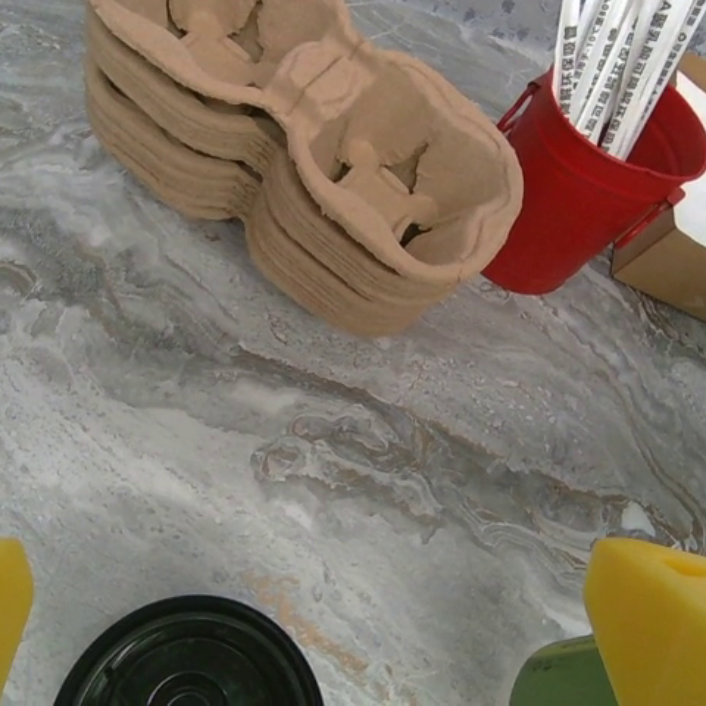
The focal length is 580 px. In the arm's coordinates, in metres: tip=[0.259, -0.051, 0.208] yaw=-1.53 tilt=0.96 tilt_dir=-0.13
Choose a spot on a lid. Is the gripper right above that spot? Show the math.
Lid: pixel (190, 659)
Going straight down, the gripper lands at: (216, 622)
Error right in the image ≈ -0.010 m
Error up in the image ≈ -0.014 m
Image right, in the arm's axes = (cos(yaw), sin(yaw)) = (cos(-1.53), sin(-1.53)) = (0.041, -0.999)
Image up, in the arm's axes = (-sin(yaw), cos(yaw)) = (0.999, 0.041)
Move = error right × image right + error up × image up = -0.010 × (0.041, -0.999) + (-0.014) × (0.999, 0.041) = (-0.014, 0.009) m
New position = tip + move = (0.259, -0.051) + (-0.014, 0.009) = (0.245, -0.042) m
Length of the move = √((-0.014)² + 0.009²) = 0.017 m
Lined up (within 0.02 m)? 0.017 < 0.02, so yes
